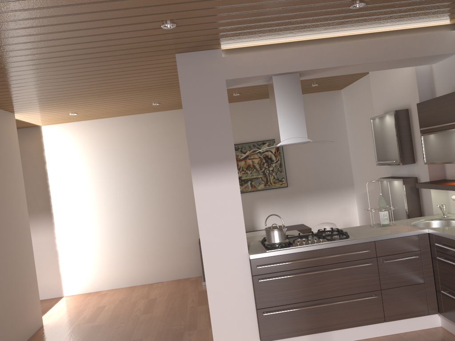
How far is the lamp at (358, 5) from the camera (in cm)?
281.1
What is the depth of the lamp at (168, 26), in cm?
272.3
